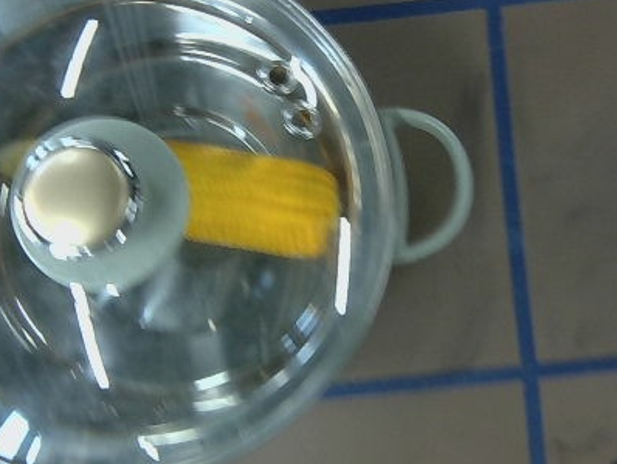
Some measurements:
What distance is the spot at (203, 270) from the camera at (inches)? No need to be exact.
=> roughly 16 in
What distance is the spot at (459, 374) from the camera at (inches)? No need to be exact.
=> roughly 17 in
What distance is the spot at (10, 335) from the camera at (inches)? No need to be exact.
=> roughly 14 in
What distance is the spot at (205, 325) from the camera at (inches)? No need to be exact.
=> roughly 15 in
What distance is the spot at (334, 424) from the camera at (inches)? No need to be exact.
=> roughly 17 in
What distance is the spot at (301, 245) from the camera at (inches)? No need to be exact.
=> roughly 14 in
